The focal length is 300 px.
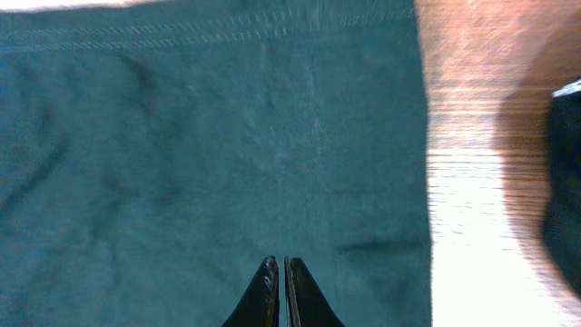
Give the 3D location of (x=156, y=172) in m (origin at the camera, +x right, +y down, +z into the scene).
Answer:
(-0.063, 0.005, 0.141)

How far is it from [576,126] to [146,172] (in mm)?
179

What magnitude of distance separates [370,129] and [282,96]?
4.2cm

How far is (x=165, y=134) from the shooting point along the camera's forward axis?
0.459 ft

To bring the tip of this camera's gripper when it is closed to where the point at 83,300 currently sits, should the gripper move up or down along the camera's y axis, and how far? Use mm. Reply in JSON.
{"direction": "down", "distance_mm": 34}

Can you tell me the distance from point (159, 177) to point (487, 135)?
0.15 metres

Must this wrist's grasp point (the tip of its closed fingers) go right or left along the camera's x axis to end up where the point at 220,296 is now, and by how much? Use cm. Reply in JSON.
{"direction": "left", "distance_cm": 3.2}

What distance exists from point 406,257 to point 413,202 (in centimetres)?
2.5

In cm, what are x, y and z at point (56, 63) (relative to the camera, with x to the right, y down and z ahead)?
(-11.3, -4.9, 14.3)

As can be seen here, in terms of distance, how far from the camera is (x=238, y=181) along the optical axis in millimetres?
136

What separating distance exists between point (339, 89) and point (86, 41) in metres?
0.12

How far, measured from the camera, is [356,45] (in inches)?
5.11

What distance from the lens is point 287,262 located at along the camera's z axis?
0.280ft

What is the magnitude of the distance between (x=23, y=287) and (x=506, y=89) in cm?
25.2

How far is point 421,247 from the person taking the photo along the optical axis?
13.3 centimetres

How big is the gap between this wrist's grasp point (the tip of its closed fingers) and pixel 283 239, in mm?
40

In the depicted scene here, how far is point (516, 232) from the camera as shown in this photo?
5.20 inches

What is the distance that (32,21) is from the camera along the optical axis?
0.14m

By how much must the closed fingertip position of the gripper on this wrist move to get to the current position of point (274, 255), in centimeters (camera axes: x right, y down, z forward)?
(-0.6, 0.8, 4.2)

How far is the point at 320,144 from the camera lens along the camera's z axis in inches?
5.20

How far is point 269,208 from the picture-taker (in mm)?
135

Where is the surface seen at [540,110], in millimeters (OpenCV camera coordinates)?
(111, -23, 128)
